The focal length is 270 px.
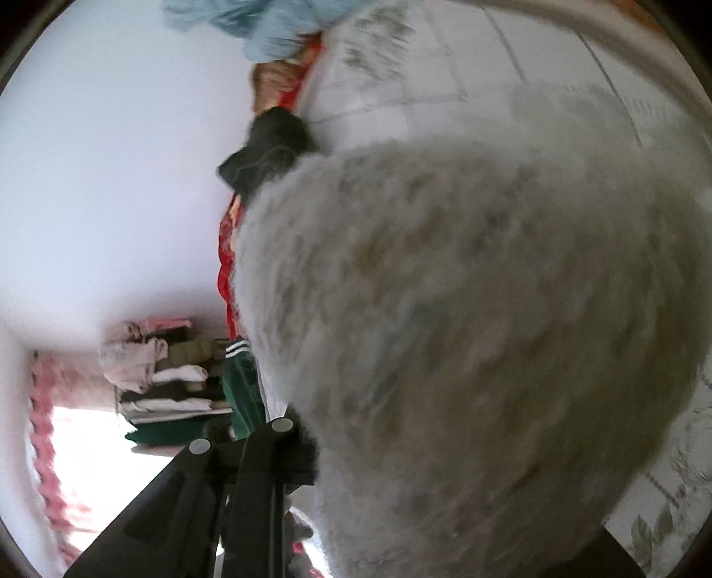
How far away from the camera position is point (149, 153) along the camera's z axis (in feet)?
2.17

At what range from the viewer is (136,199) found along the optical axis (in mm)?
785

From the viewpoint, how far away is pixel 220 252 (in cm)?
118.4

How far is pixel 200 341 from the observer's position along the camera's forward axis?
1.82 m

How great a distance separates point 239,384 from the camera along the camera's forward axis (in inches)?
33.89
